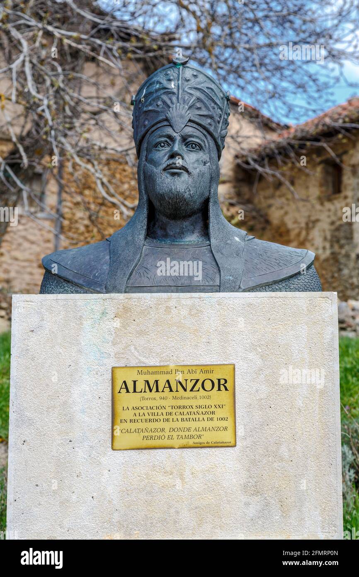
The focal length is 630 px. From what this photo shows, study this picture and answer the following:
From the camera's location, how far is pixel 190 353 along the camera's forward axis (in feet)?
8.08

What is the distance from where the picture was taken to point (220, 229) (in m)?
2.93

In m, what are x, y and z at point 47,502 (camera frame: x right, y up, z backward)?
(-0.51, -0.82, -2.41)

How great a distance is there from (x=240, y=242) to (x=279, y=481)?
1.09 metres

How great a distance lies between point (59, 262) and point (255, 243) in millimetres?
939

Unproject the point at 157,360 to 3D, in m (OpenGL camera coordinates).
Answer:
(-0.08, -0.28, -2.46)

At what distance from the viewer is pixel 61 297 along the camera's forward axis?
2.47 meters

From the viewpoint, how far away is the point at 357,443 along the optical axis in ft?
14.8

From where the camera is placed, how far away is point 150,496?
2.41 meters

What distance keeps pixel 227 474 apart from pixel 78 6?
24.7ft

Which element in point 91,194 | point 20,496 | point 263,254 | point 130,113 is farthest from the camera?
point 91,194

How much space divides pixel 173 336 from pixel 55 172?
776cm

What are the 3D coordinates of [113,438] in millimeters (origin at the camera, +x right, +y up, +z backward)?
(-254, -576, -2426)

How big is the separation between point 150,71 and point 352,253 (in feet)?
15.1

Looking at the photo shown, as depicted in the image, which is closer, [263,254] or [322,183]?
[263,254]

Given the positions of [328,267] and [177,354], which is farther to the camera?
[328,267]

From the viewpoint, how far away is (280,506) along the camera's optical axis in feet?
7.94

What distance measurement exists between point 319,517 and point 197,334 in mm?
843

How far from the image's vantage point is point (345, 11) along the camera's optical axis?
8.04m

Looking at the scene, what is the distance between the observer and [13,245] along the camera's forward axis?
10945 millimetres

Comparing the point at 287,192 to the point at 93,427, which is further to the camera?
the point at 287,192

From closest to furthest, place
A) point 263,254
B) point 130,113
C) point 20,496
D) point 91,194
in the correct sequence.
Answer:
point 20,496 → point 263,254 → point 130,113 → point 91,194

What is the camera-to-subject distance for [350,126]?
898 cm
